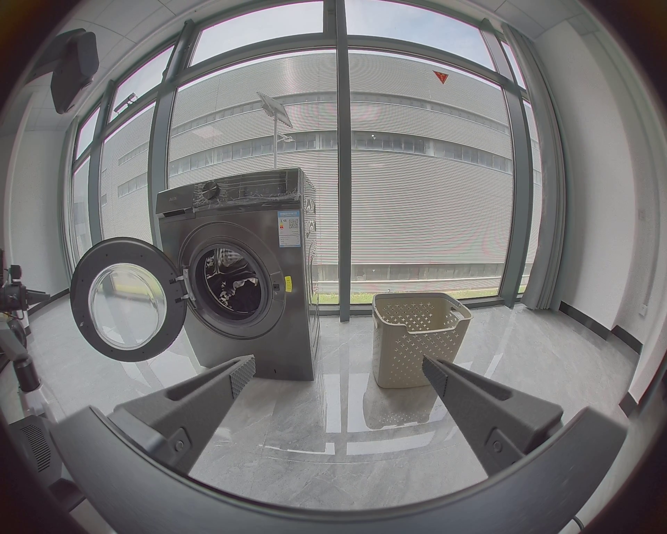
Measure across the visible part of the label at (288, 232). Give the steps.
Real size ~ 10.7 cm
Opposite edges: (288, 210), (289, 246)
Size in pixels = sqrt((289 - 288)**2 + (246 - 210)**2) = 36 px
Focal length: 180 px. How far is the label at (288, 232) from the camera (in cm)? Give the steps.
Depth = focal length * real size / size in pixels = 180 * 10.7 / 36 = 53.5 cm
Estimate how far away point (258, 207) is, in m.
0.50
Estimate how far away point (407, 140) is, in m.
0.97
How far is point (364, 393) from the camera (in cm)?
64.5
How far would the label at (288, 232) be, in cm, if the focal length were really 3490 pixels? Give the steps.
Depth = focal length * real size / size in pixels = 3490 * 10.7 / 36 = 1037.3 cm
